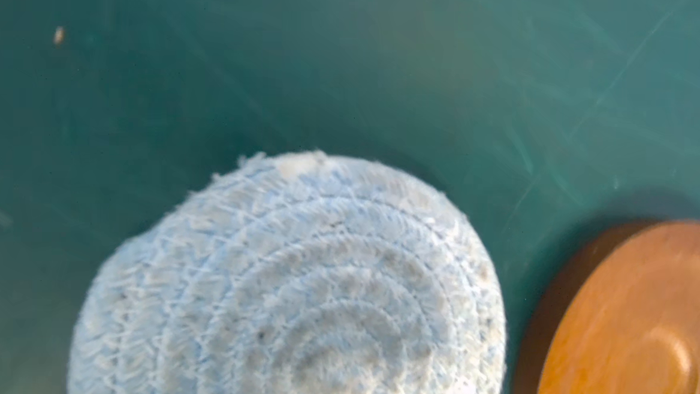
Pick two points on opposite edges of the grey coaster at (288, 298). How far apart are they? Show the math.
Real span ~ 10.5 cm
Edge pixels: (73, 337), (505, 334)
Span in pixels = sqrt((505 - 73)**2 + (337 - 334)**2) = 432 px
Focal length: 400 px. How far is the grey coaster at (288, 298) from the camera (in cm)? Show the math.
Depth = focal length * real span / span in pixels = 400 * 10.5 / 432 = 9.7 cm
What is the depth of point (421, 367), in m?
0.106
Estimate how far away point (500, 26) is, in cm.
11.5
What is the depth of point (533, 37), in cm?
11.9
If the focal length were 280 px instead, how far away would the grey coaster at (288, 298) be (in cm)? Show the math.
Depth = focal length * real span / span in pixels = 280 * 10.5 / 432 = 6.8 cm
